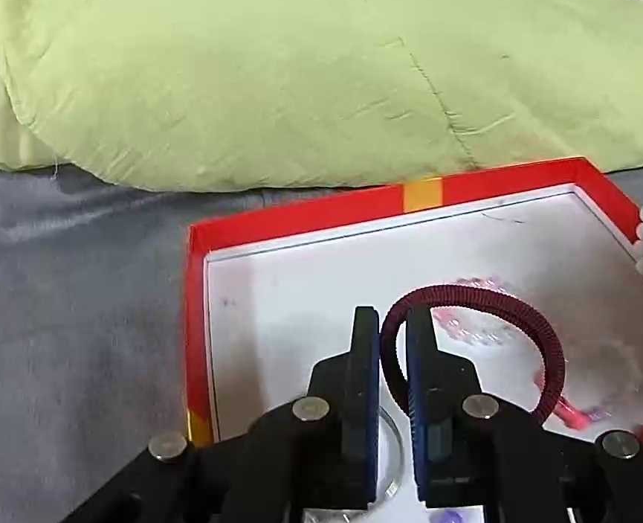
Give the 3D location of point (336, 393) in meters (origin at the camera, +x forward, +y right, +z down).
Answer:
(0.093, 0.003, 0.028)

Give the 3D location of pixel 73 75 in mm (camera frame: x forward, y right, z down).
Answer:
(228, -153, -104)

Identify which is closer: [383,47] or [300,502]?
[300,502]

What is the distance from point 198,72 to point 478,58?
0.18 metres

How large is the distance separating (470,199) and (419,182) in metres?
0.04

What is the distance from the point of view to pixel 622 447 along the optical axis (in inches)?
2.47

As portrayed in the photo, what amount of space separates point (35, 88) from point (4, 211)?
0.15 m

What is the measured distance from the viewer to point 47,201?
32.7cm

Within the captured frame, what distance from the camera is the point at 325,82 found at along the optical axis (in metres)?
0.25

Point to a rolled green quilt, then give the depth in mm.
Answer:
(311, 79), 252 mm

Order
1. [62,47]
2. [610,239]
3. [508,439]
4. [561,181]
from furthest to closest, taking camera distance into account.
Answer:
[561,181] → [610,239] → [62,47] → [508,439]

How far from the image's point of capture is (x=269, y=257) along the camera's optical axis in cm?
27.1

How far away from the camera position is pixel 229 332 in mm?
238

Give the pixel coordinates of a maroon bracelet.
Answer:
[523,335]

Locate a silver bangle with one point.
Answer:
[392, 466]

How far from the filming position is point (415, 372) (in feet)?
0.31

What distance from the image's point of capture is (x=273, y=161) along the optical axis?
284 millimetres

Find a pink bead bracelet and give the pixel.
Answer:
[479,332]

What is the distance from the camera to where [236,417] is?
0.20m

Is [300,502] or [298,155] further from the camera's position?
[298,155]

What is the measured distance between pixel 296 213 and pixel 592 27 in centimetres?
27.7
